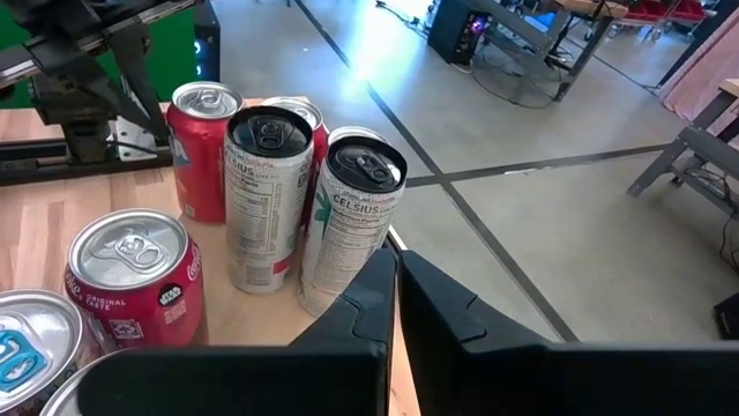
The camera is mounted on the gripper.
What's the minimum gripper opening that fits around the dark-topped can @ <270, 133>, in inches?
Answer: 2.0 in
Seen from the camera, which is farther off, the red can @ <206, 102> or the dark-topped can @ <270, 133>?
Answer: The red can
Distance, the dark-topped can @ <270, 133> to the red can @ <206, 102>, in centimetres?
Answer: 9.8 cm
